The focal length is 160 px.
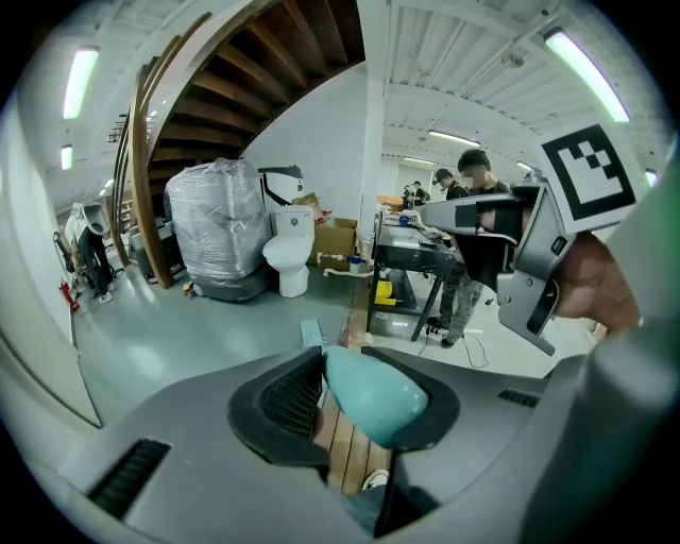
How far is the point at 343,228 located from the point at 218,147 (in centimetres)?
204.5

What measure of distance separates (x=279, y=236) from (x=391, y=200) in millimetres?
5832

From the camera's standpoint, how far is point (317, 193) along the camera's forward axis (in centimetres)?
205.8

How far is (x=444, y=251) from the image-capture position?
97.0 cm

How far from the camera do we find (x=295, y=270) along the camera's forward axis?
1307mm

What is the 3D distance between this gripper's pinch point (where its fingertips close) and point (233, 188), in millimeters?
1311

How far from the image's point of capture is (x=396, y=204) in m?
5.63

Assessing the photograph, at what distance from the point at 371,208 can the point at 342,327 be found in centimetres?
219.1

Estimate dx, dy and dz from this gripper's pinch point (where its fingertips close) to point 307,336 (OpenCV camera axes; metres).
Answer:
(-0.230, 0.415, 0.955)

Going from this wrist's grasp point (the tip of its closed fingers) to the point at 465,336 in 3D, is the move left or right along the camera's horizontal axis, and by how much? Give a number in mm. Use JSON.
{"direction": "right", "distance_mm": 1354}

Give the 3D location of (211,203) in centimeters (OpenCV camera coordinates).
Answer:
(-88.2, -45.5, 90.1)

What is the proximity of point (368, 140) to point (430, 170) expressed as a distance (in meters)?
6.06

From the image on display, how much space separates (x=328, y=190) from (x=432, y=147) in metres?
4.76

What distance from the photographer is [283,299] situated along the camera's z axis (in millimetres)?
1411

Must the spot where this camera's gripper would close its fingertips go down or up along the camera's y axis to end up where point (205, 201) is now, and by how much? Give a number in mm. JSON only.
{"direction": "up", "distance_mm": 523}

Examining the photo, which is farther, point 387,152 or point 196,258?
point 387,152

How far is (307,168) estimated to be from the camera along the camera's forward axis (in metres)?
1.93

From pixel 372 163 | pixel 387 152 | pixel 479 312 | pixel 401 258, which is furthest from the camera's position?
pixel 387 152

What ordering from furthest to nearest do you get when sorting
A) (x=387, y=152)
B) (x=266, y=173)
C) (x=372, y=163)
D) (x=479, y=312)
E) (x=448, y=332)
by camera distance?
1. (x=387, y=152)
2. (x=372, y=163)
3. (x=479, y=312)
4. (x=266, y=173)
5. (x=448, y=332)

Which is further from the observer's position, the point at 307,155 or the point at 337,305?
the point at 307,155

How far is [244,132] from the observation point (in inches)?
63.27

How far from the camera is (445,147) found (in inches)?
149.36

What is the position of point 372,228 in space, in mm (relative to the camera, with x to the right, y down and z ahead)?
(649, -796, 3106)

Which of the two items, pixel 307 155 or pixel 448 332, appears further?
pixel 307 155

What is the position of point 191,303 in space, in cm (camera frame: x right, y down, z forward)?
(-142.4, 33.1, 121.9)

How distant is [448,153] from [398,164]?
221.9cm

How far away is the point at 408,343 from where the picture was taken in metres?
1.34
